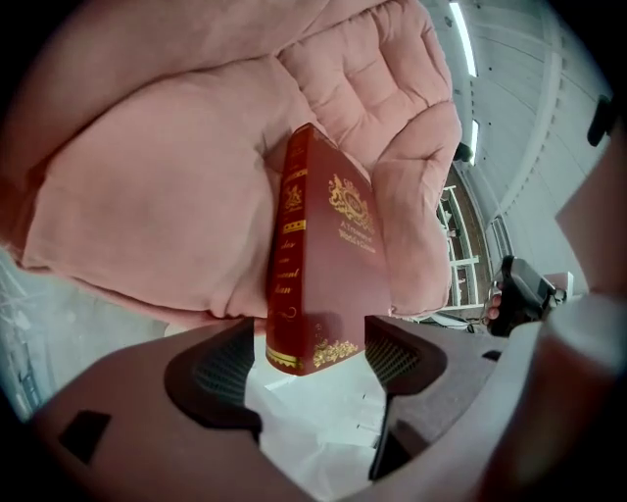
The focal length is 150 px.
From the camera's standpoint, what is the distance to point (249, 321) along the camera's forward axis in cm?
7.8

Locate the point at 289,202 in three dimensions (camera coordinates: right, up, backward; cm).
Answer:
(-2.0, 4.0, -12.4)

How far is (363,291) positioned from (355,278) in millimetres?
25

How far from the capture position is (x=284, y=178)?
0.450ft

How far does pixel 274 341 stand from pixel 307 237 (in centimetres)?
8.2

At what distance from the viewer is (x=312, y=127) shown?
161mm

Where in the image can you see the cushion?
(147, 196)

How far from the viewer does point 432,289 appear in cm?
24.4

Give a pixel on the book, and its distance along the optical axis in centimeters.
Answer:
(318,265), 11.3 centimeters

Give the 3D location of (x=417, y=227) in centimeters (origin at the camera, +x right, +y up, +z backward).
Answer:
(21.6, 4.3, -26.6)

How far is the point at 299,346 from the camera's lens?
0.294 ft

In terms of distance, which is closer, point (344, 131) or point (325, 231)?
point (325, 231)

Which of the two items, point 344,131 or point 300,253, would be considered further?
point 344,131

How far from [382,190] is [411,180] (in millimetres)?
80

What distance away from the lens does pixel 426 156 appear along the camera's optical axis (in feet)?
1.082

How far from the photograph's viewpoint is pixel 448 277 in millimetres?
241

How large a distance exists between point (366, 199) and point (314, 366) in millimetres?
229

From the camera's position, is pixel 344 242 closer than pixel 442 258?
Yes

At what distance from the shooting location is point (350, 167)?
8.26 inches
